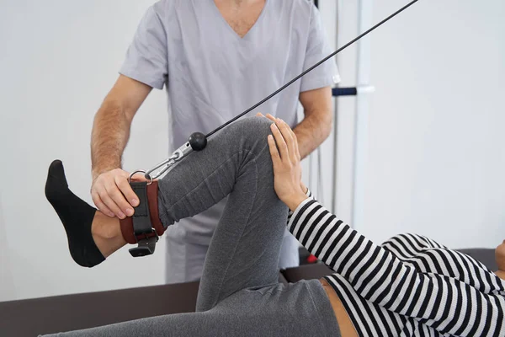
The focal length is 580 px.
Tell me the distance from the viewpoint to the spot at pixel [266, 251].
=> Its depth is about 126.3 cm.
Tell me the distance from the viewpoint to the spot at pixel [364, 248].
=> Its depth is about 116.8 cm.
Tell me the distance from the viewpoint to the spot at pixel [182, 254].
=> Its depth is about 162.0 cm.
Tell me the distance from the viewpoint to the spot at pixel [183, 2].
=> Its depth is about 153.2 cm.
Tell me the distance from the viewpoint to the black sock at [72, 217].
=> Its depth is about 119.0 cm.
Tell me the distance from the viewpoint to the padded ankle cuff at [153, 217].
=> Its depth is about 115.7 cm.
